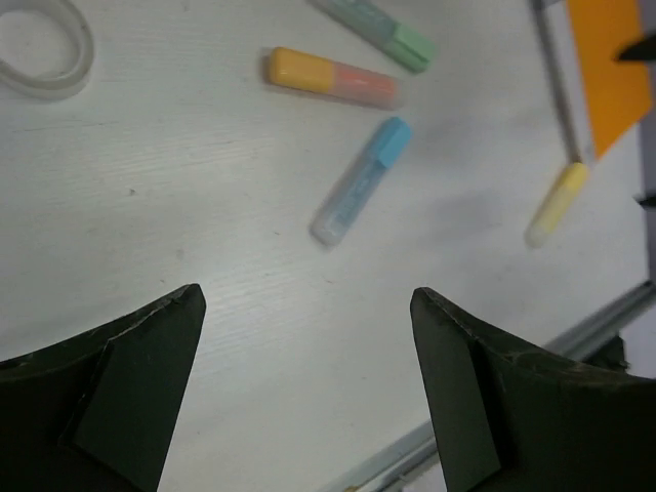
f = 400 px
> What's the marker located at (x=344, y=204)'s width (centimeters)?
Close to 2.4 cm.
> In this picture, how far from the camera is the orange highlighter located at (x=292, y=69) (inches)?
About 10.3 in from the camera.
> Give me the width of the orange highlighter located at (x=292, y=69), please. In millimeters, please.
Close to 23 mm.
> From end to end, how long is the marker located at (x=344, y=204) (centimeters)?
Approximately 11.6 cm.
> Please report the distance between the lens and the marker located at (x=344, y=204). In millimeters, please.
Somewhere near 294 mm.
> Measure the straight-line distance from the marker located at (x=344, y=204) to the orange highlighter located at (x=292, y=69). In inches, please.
Approximately 3.8 in.
